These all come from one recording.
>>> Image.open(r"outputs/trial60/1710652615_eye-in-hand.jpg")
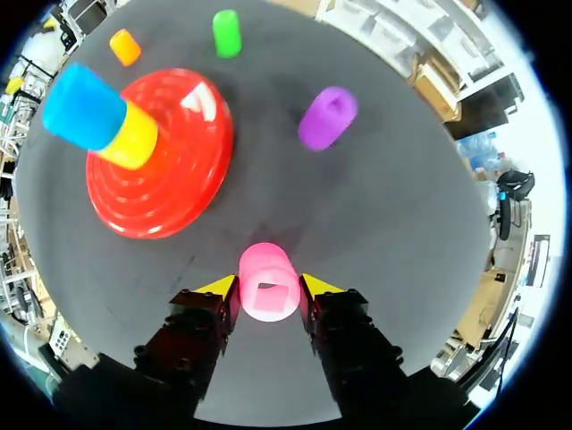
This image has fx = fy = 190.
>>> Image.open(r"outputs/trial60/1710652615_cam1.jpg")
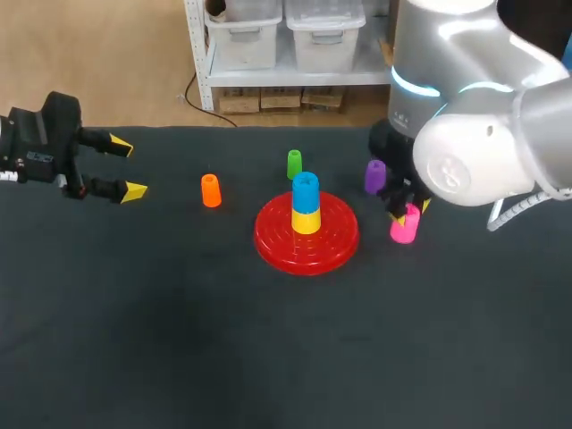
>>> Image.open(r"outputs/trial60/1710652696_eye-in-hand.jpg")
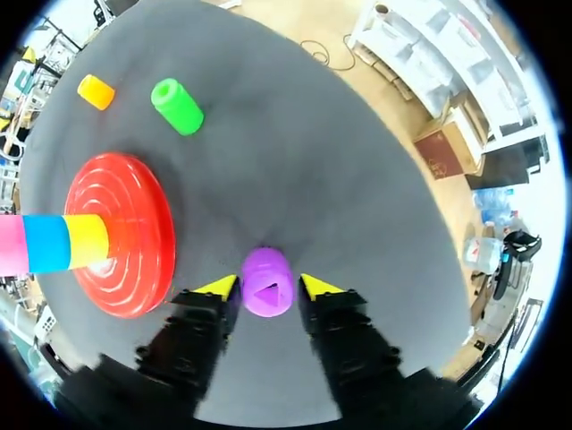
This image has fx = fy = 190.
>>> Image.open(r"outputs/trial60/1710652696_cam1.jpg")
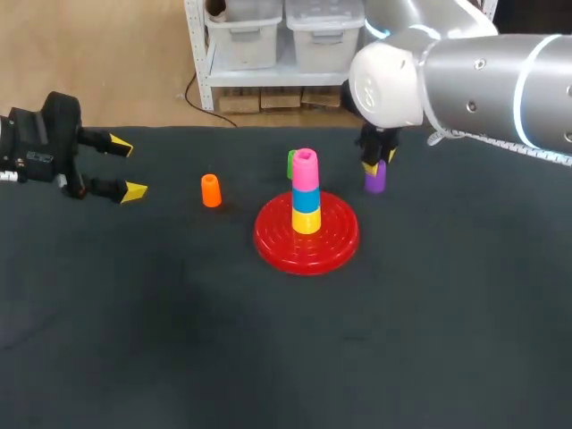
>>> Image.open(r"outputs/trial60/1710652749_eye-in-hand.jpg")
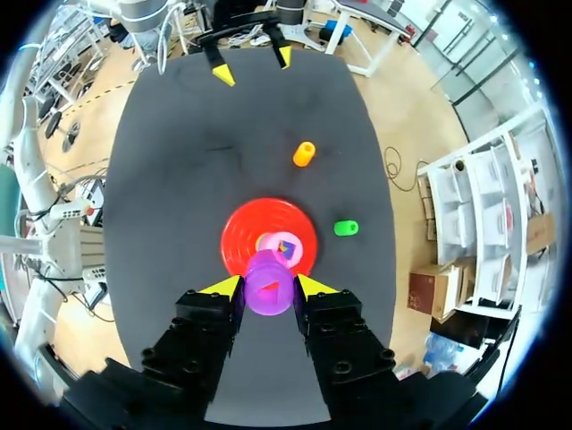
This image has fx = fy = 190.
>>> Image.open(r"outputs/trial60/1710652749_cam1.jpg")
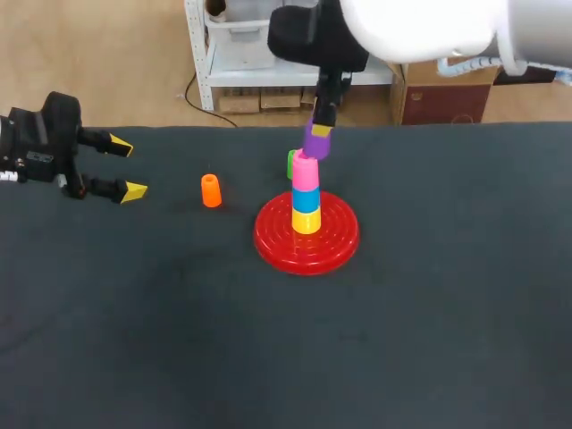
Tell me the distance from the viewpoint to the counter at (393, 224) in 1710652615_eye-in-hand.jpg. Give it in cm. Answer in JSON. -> {"answer_cm": 17.3}
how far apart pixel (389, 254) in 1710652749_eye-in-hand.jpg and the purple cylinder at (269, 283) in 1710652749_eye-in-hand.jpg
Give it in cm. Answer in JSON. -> {"answer_cm": 36.6}
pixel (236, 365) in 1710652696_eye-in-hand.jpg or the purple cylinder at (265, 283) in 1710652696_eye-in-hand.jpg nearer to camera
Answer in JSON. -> {"answer": "purple cylinder at (265, 283) in 1710652696_eye-in-hand.jpg"}
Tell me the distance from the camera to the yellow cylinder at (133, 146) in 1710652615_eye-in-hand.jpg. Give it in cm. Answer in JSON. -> {"answer_cm": 11.0}
